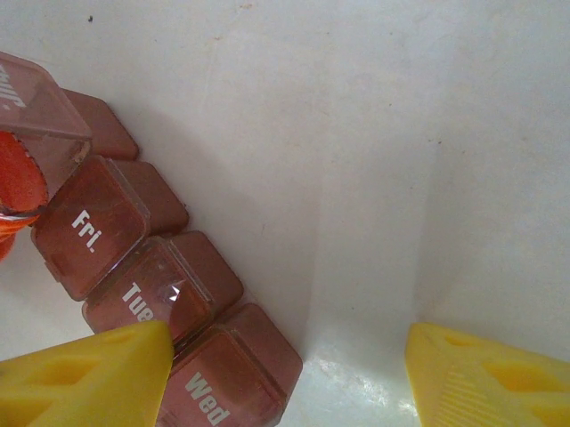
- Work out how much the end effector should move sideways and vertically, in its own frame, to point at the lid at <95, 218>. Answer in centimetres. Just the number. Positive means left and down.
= [5.3, -2.8]
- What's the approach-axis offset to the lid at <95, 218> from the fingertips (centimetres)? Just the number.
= 1.5
